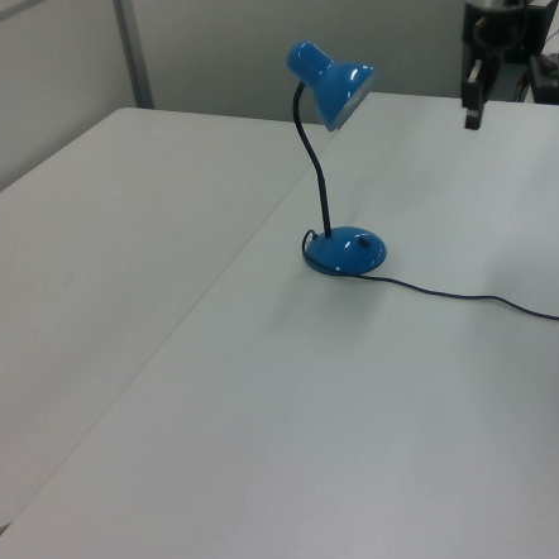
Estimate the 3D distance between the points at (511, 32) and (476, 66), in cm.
6.3
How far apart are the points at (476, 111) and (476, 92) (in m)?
0.057
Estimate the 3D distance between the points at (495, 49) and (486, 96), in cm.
8.8
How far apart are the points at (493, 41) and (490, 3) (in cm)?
5.2
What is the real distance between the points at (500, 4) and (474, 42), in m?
0.061
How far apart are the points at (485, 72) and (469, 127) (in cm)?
9.1
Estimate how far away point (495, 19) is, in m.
1.029
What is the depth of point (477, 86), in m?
1.060
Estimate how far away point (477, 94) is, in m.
1.074
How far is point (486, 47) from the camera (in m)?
1.052
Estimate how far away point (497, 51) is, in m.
1.055
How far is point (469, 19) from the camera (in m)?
1.049
